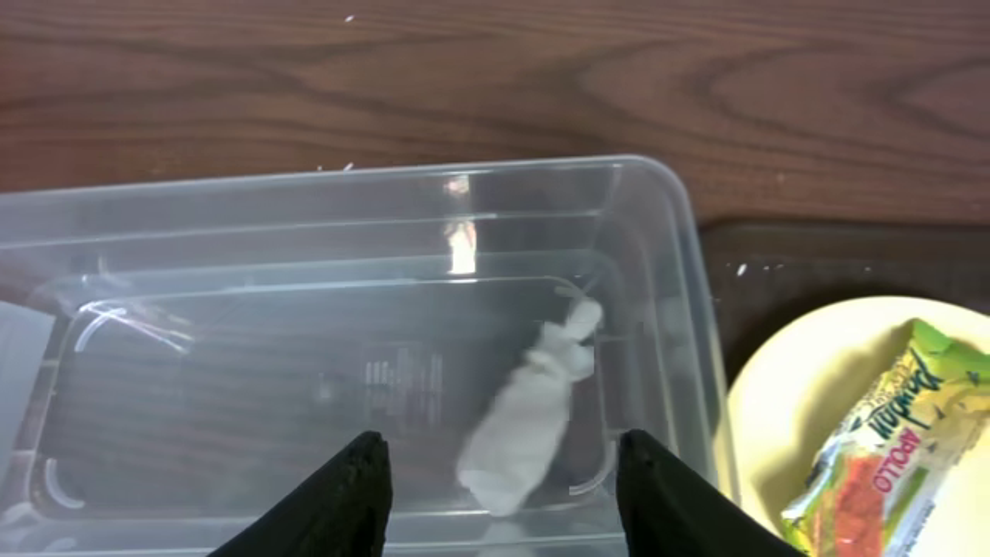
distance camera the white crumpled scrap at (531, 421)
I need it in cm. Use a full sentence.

Relative to the camera, the white crumpled scrap at (531, 421) sits at a depth of 24.1 cm.

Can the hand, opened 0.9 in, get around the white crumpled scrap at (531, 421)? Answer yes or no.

no

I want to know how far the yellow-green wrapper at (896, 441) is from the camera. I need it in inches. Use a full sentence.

The yellow-green wrapper at (896, 441) lies at roughly 8.9 in from the camera.

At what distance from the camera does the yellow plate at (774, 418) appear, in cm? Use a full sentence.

Along the camera's viewing axis, the yellow plate at (774, 418) is 23.4 cm out.

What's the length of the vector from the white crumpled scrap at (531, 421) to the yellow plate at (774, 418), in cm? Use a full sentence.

distance from the white crumpled scrap at (531, 421) to the yellow plate at (774, 418) is roughly 11.4 cm

